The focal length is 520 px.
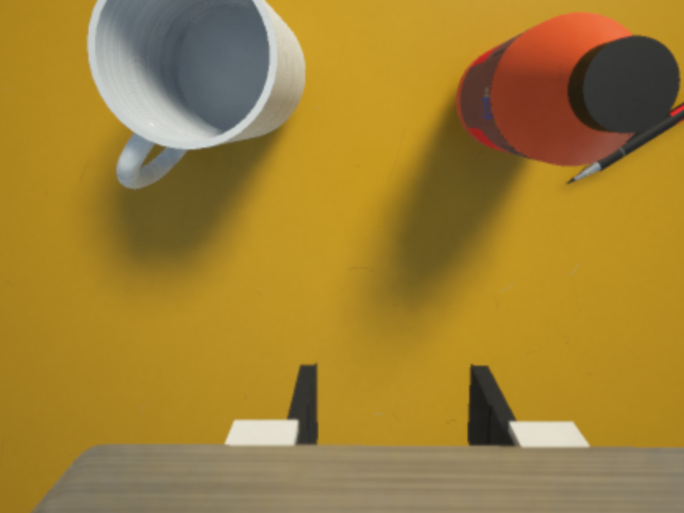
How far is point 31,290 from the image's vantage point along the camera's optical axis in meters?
0.34

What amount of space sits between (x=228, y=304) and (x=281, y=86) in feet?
0.54

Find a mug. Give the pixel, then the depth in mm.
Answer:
(189,59), 296 mm

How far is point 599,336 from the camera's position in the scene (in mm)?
336

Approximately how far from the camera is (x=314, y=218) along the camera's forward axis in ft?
1.06

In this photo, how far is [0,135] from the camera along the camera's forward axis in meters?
0.32

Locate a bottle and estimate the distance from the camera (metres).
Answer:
(568, 90), 0.168 metres

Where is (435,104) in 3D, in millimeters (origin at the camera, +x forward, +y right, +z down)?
(300, 56, -92)

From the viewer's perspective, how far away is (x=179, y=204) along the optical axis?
0.33 meters

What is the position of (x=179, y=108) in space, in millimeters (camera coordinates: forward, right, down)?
(283, -91, -83)

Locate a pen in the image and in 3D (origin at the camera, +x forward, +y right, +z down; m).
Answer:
(666, 125), at (0.289, 0.188, -0.077)

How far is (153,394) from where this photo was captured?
36.2cm

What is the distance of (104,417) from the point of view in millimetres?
368

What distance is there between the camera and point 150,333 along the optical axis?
0.35m
